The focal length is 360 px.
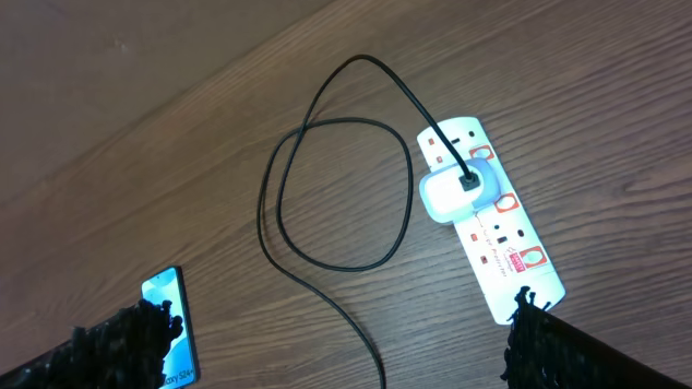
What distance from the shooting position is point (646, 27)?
1.123 feet

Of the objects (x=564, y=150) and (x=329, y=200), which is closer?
(x=564, y=150)

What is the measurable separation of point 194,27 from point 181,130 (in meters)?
0.164

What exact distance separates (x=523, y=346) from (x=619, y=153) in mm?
328

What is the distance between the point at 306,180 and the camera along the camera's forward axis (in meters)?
0.458

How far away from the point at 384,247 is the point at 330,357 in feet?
0.452

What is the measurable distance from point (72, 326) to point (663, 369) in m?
0.769

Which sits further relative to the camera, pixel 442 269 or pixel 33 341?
pixel 33 341

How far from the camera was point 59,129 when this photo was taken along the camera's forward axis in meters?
0.597

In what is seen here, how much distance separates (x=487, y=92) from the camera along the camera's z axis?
0.390 m

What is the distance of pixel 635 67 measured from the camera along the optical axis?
13.34 inches

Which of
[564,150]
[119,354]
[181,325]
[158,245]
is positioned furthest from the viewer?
[158,245]

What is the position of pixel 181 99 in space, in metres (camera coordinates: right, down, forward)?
(-0.275, -0.158, 0.588)

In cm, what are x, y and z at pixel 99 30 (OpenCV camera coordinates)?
(-32.3, -21.6, 45.6)

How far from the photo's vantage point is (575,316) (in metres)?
0.317

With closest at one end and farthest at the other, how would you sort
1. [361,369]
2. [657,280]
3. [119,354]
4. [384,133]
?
[119,354] < [657,280] < [361,369] < [384,133]

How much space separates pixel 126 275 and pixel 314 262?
0.338 metres

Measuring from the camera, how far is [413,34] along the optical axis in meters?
0.442

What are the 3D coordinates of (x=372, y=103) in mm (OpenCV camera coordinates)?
(34, -114, 444)

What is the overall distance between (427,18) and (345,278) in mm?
333

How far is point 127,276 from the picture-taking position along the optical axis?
0.551 metres

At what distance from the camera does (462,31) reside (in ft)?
1.367

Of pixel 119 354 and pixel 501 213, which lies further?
pixel 501 213
